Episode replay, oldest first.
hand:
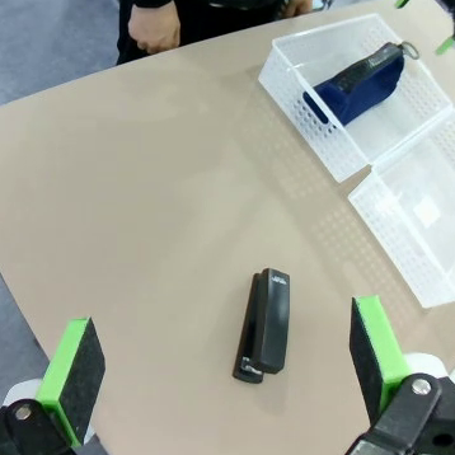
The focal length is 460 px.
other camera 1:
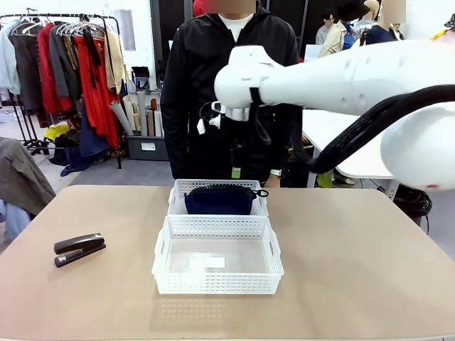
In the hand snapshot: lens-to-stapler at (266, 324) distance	43 centimetres.
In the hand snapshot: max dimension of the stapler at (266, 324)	12 centimetres.
